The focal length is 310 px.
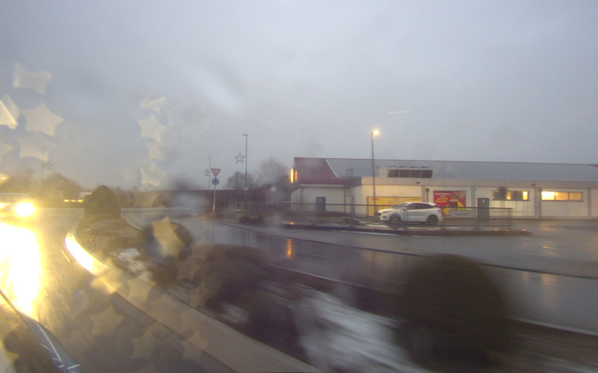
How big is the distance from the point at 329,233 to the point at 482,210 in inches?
283

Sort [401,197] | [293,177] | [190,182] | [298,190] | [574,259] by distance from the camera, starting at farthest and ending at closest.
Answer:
[293,177] > [298,190] > [401,197] > [190,182] > [574,259]

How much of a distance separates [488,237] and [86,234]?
16.0 meters

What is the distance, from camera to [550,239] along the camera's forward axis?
511 inches

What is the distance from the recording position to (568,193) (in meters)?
32.7

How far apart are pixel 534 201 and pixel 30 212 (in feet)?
137

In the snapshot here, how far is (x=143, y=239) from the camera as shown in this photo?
31.2 ft

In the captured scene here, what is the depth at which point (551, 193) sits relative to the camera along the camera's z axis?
107 feet

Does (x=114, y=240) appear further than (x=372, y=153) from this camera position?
No

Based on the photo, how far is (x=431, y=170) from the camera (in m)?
33.0

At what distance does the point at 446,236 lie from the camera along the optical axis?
46.5 feet

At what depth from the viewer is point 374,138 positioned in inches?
856

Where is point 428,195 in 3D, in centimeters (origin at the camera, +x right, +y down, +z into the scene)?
(1368, 105, 3172)

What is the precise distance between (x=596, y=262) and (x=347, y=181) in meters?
27.1

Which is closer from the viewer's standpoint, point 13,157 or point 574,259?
point 574,259

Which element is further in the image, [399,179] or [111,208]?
[399,179]

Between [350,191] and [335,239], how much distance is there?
25.4 meters

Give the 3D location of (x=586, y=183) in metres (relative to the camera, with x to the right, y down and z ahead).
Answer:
(30.54, -0.24, 32.52)

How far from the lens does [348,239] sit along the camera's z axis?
39.3 feet

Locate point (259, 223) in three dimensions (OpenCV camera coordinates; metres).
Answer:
(-1.88, 1.97, 16.69)

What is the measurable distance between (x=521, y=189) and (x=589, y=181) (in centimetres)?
733

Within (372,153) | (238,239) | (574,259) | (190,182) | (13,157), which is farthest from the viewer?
(238,239)

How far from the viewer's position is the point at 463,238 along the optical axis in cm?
1417
